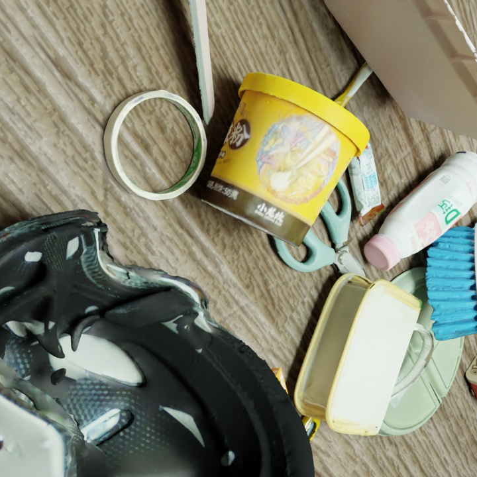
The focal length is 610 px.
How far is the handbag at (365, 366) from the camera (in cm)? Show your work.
Opposite edges: (366, 278), (309, 438)
Real size ~ 19.2 cm
Size in the image = sqrt((366 - 309)**2 + (438 - 278)**2) = 170 px
Distance = focal length * real size / size in the image = 610 * 19.2 / 170 = 68.9 cm
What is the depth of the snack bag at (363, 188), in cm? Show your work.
Opposite edges: (369, 142), (361, 225)
Real size ~ 9.0 cm
Size in the image = sqrt((369 - 361)**2 + (225 - 142)**2) = 83 px
Distance = focal length * real size / size in the image = 610 * 9.0 / 83 = 66.1 cm
